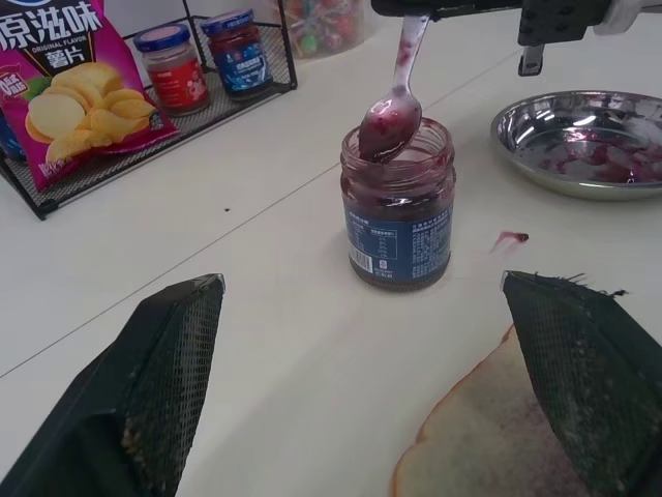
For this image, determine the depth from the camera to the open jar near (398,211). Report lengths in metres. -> About 0.195 m
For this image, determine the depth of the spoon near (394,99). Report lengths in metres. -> About 0.187 m
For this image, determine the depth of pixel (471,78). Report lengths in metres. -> About 0.450 m
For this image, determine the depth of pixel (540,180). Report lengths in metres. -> About 0.274 m
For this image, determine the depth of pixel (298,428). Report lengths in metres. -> About 0.182 m
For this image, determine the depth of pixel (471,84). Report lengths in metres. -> About 0.435 m
